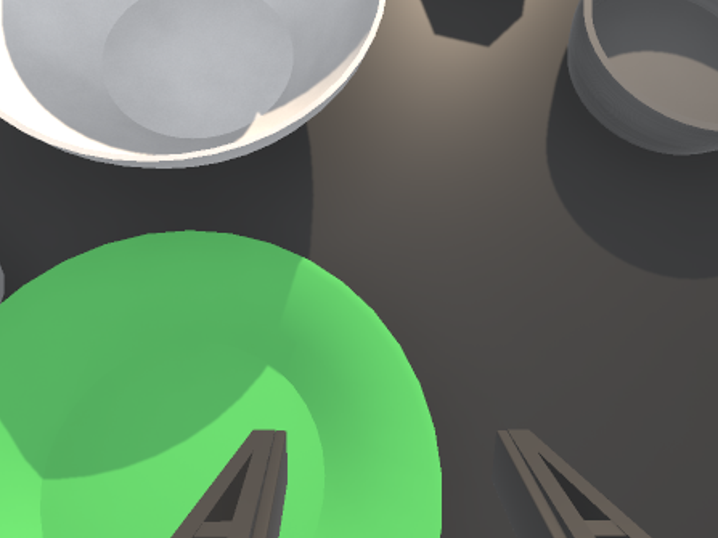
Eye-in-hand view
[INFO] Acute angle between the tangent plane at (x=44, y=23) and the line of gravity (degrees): 43
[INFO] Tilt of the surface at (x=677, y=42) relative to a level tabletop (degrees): 0
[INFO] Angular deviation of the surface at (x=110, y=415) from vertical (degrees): 90
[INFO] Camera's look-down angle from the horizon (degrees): 72
